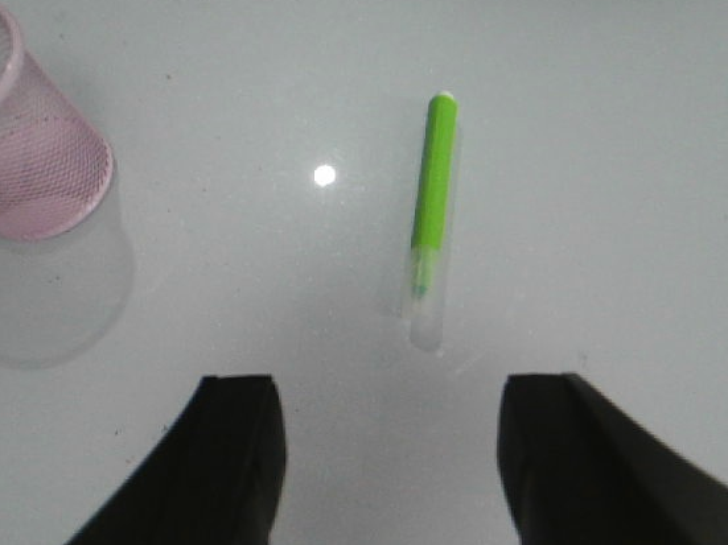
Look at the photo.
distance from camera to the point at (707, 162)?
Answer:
13.2 in
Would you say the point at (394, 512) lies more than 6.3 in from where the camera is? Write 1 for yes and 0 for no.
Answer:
1
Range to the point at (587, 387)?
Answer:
4.2 in
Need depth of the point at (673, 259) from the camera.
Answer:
12.5 in
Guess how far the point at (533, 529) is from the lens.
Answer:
3.5 in
